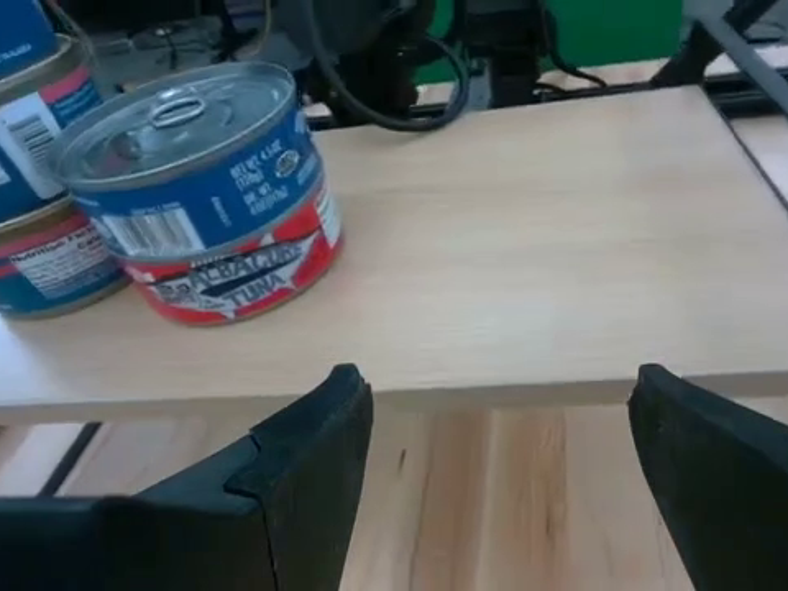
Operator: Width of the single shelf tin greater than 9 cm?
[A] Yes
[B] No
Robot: B
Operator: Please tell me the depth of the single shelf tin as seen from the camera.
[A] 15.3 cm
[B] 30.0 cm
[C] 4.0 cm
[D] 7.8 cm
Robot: A
